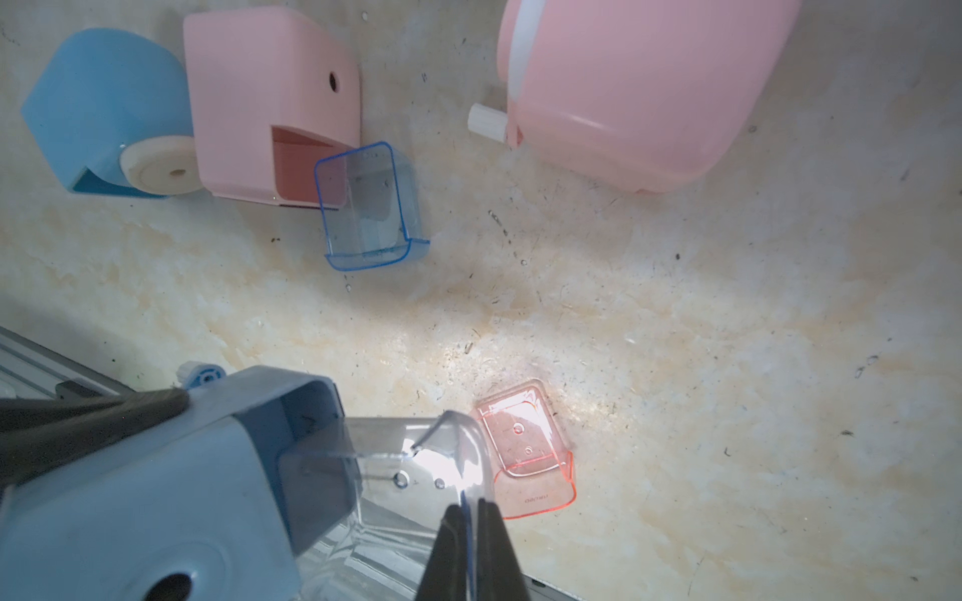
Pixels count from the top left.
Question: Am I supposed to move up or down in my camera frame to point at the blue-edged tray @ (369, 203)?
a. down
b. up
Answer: b

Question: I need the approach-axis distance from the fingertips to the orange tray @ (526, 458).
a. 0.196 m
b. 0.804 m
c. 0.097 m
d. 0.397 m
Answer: c

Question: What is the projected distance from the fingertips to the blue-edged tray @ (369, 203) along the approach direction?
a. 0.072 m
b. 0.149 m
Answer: b

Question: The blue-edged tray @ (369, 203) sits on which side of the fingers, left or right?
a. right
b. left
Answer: b

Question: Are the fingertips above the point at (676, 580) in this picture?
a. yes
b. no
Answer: a

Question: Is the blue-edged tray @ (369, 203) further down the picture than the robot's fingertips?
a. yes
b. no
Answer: b

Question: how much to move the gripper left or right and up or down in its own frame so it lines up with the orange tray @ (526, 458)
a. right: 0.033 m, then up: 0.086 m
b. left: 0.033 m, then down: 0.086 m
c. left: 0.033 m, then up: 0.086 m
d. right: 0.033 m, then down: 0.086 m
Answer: d

